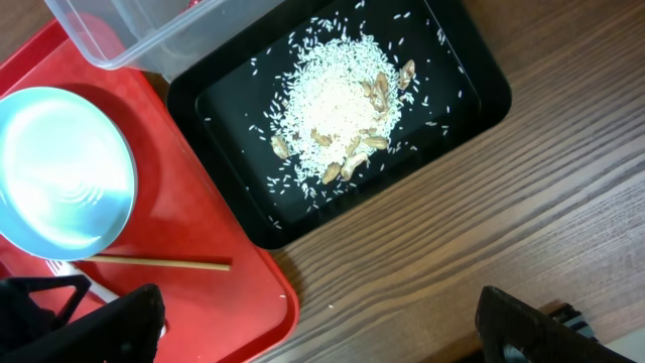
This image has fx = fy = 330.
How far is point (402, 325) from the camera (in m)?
0.36
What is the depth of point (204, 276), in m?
0.36
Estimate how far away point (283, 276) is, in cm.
34.8
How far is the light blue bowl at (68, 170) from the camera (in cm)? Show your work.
Real size ≈ 18.3 cm
Edges: (68, 92), (68, 259)
Size in pixels = 259 - 92 = 167 px
Distance = focal length * real size / size in pixels = 330 * 18.3 / 167 = 36.2 cm
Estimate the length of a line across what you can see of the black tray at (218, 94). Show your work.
Real size ≈ 27.5 cm
Edges: (207, 170), (468, 17)
Size in pixels = sqrt((468 - 207)^2 + (170 - 17)^2) = 303 px
